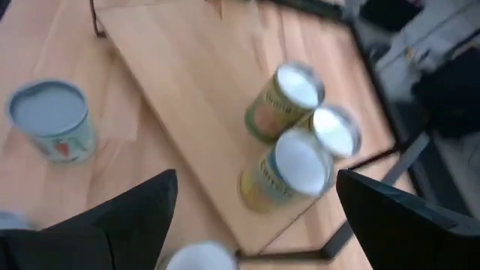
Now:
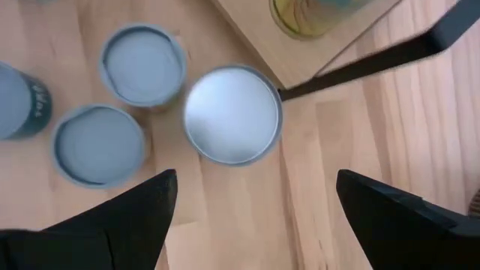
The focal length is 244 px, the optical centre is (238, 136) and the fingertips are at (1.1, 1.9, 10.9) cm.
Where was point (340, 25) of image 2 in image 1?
[287, 204]
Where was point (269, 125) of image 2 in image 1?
out of view
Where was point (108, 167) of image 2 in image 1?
out of view
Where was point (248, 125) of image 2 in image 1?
out of view
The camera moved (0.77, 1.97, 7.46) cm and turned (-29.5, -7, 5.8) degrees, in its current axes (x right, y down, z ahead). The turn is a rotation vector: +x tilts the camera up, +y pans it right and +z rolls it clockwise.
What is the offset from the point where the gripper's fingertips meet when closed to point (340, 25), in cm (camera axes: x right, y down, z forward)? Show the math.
In image 1: (287, 204)
Lens distortion: small
Without the rotation = (287, 204) rotated by (29.5, 7, -5.8) degrees = (320, 68)
Disparity in y = 68 - 25 = 43 px
Pixels from centre = 68 - 136 = -68 px
Depth = (focal length · move down - pixels from centre · move ahead) / disparity = (244 · 1.97 - (-68) · 7.46) / 43 = (480.68 - (-507.28)) / 43 = 987.96 / 43 = 23.0 cm
Right of the camera ≈ 9.8 cm
Down from the camera ≈ -10.7 cm
Offset = (right, down, depth) - fingertips = (9.8, -10.7, 23.0) - (1.1, 1.9, 10.9) = (8.7, -12.6, 12.1) cm
Between the fingers? no
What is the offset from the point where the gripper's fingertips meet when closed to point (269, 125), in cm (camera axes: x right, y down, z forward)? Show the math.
In image 1: out of view, so can't triangulate
Depth ≈ 15.6 cm
Right of the camera = (x - centre x) · depth / focal length = (269 - 238) · 15.6 / 244 = 2.0 cm
Down from the camera = (y - centre y) · depth / focal length = (125 - 136) · 15.6 / 244 = -0.7 cm
Offset = (right, down, depth) - fingertips = (2.0, -0.7, 15.6) - (1.1, 1.9, 10.9) = (0.9, -2.6, 4.7) cm
Between the fingers? no
